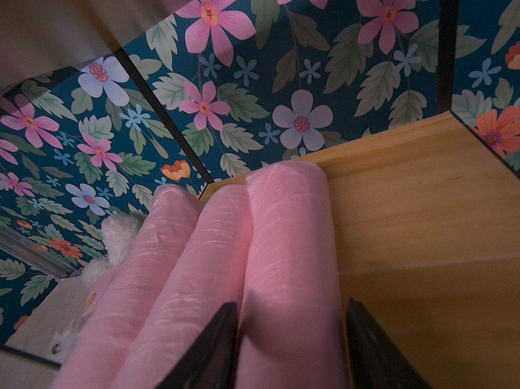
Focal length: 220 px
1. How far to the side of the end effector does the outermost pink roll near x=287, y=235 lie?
0.4 centimeters left
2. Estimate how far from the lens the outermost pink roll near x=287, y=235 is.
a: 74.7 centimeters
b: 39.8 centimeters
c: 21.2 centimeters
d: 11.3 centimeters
d
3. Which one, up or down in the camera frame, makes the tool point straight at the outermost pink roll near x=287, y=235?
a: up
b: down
a
